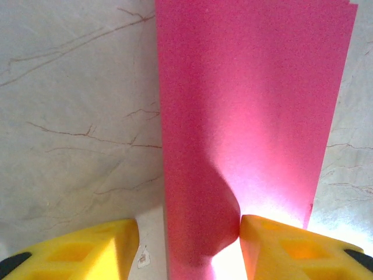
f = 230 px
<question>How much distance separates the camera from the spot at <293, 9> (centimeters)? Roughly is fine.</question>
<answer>About 8 centimeters from the camera.</answer>
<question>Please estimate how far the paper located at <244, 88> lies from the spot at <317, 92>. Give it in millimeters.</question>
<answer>Just about 40 millimeters.</answer>
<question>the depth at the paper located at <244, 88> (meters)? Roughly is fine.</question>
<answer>0.08 meters.</answer>
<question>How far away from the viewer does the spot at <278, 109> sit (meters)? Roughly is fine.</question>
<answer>Somewhere near 0.09 meters.</answer>
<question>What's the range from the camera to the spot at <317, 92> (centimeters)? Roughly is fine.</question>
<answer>Depth: 10 centimeters.</answer>
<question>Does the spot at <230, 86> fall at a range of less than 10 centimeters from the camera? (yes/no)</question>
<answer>yes</answer>
